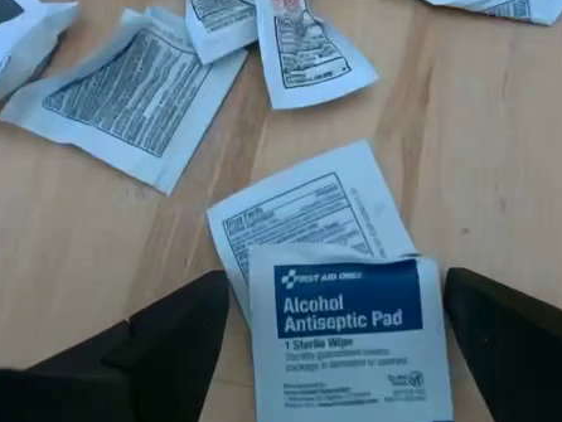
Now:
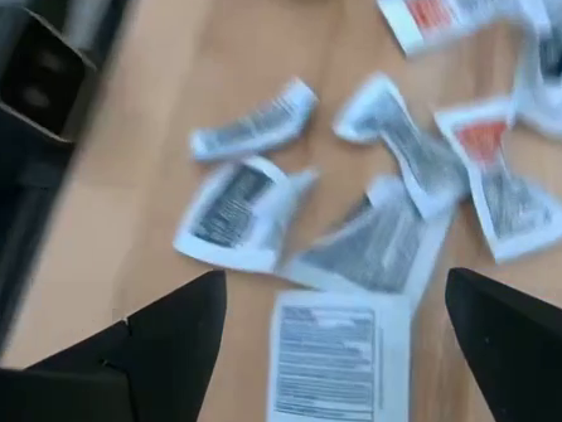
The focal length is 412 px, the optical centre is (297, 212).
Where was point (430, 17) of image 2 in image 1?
out of view
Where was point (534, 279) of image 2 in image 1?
[324, 138]
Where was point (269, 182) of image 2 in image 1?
[13, 6]
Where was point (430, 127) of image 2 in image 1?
out of view
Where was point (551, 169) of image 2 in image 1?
[361, 18]
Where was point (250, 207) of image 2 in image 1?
out of view
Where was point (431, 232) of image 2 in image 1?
[212, 80]
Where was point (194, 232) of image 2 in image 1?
out of view
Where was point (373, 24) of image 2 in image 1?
out of view
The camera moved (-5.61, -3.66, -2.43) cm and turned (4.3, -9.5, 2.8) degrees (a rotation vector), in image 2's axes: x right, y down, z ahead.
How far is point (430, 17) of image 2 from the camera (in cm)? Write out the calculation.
Same point in image 1: out of view, so can't triangulate
Estimated depth: about 18.1 cm
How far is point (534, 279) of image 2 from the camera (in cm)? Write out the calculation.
Same point in image 1: (324, 138)
Lens distortion: small
Corrected for the turn = (324, 138) rotated by (-4.3, 9.5, -2.8) degrees = (390, 165)
Shift in x = 390 - 534 = -144 px
Pixels from centre = 390 - 297 = 93 px
Depth = (focal length * move right - pixels from centre * move ahead) / shift = (412 * (-5.61) - 93 * (-2.43)) / (-144) = (-2311.32 - (-225.99)) / (-144) = -2085.33 / (-144) = 14.5 cm
